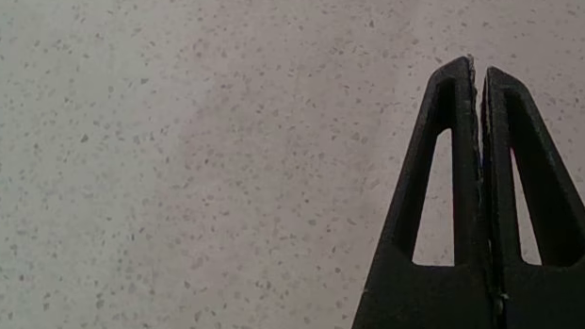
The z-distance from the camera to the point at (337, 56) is thirty-seven centimetres.
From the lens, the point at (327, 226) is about thirty-two centimetres away.
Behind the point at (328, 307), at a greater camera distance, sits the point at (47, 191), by seven centimetres.
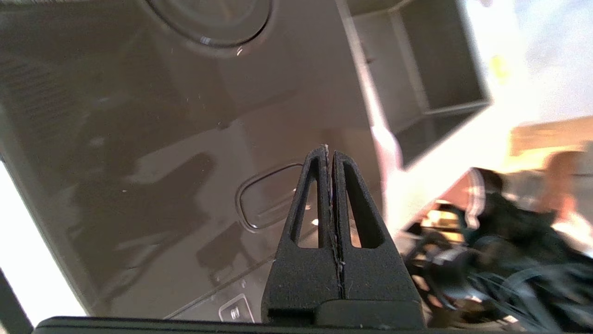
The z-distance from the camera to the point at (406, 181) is sixty centimetres.
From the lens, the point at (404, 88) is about ninety-four centimetres away.
